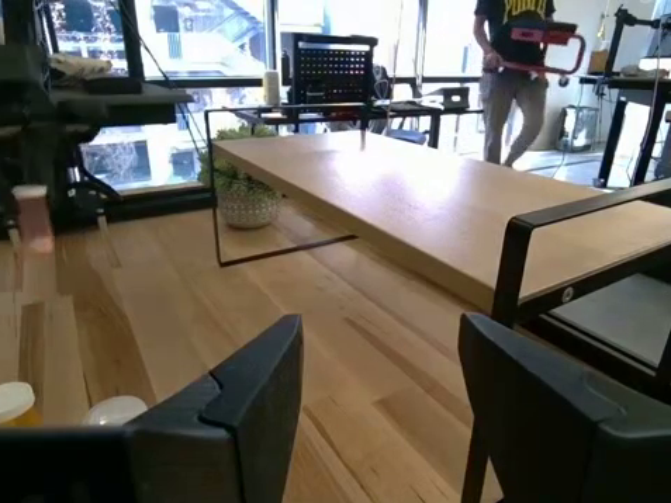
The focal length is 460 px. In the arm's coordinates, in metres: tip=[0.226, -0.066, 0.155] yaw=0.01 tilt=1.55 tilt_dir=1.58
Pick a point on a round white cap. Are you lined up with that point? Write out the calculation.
Round white cap: at (121, 408)
Spot straight below the gripper: below the picture
Gap right in the picture ≈ -0.131 m
Gap up in the picture ≈ 0.102 m
Picture right, in the arm's axes = (cos(yaw), sin(yaw)) = (cos(0.01), sin(0.01)) = (1.000, 0.010)
Picture up, in the arm's axes = (-sin(yaw), cos(yaw)) = (-0.010, 1.000)
Move = gap right · picture right + gap up · picture up = -0.131 · (1.000, 0.010) + 0.102 · (-0.010, 1.000) = (-0.132, 0.101) m
New position = tip + move = (0.226, -0.066) + (-0.132, 0.101) = (0.094, 0.035) m
Distance to move = √((-0.132)² + 0.101²) = 0.166 m
Lined up (within 0.02 m)? 0.166 ≥ 0.02, so no
